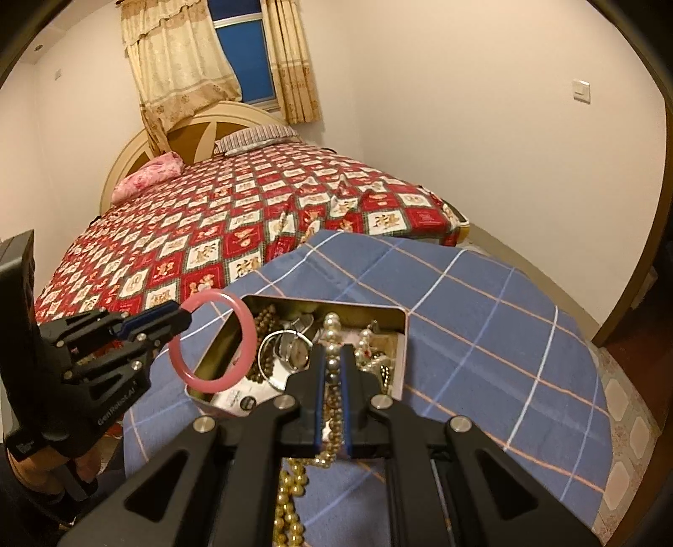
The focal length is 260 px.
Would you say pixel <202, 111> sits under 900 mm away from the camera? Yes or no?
no
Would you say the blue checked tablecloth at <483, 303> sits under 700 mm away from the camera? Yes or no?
yes
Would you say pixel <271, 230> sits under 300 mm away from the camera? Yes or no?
no
